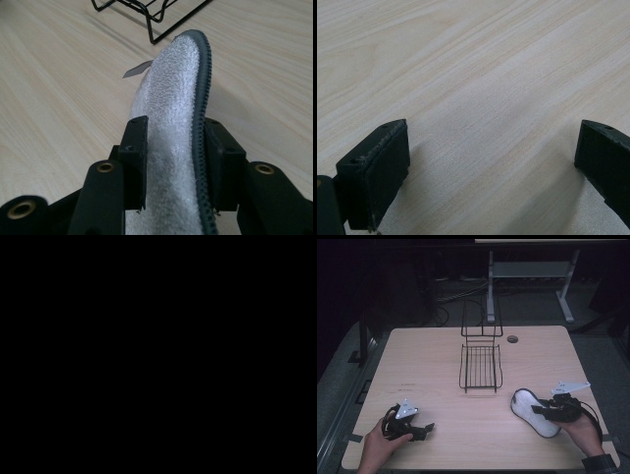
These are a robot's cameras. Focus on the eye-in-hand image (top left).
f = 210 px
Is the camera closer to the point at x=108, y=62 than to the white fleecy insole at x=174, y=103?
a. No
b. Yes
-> a. No
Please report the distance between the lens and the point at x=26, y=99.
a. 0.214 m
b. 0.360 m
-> a. 0.214 m
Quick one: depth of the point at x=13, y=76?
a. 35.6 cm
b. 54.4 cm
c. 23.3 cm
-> c. 23.3 cm
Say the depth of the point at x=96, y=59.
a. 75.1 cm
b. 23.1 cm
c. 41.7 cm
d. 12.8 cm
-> b. 23.1 cm
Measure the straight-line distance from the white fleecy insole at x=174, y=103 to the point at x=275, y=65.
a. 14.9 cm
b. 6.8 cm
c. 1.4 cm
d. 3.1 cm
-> a. 14.9 cm
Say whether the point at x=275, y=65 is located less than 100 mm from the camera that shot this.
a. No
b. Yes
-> a. No
